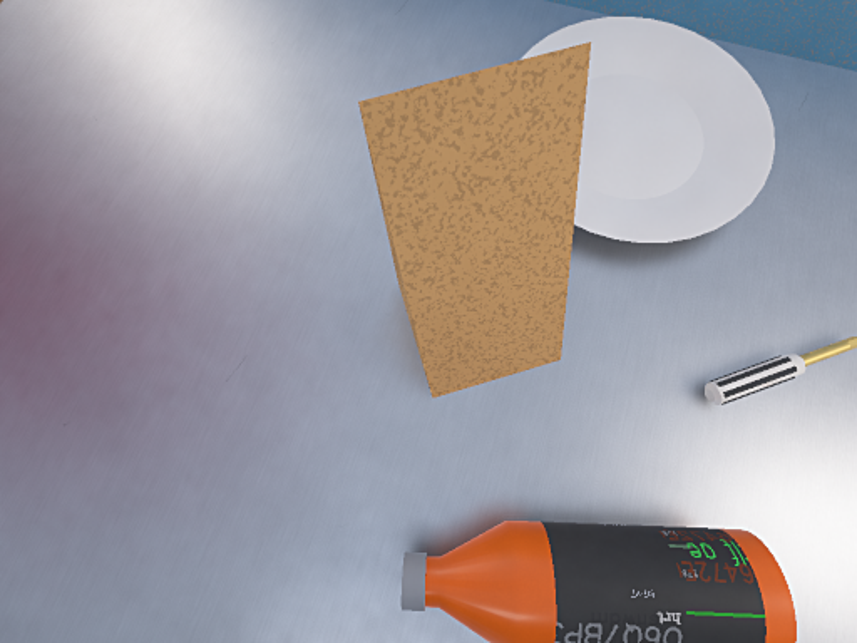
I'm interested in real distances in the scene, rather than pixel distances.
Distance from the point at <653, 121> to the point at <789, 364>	0.220 m
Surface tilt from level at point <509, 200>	65°
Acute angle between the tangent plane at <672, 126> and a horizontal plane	0°
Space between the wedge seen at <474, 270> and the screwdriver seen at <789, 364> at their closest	0.100 m
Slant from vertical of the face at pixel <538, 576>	72°
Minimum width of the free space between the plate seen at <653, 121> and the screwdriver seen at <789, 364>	0.100 m
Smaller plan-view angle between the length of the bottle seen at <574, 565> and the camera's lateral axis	2°
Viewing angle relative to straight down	17°
